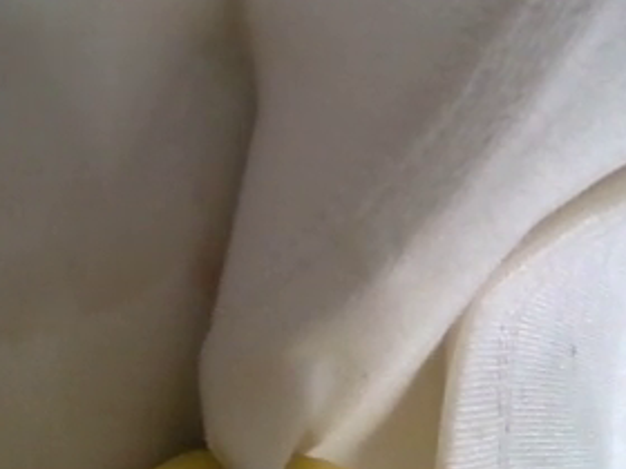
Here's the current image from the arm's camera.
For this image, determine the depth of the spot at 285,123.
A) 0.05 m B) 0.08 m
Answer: B
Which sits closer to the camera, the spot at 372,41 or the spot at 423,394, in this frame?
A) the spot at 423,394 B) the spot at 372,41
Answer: B
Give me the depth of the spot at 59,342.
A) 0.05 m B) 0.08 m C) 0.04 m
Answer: B
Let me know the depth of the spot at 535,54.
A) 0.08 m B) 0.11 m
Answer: A
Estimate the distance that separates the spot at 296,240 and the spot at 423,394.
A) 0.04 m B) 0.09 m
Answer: A
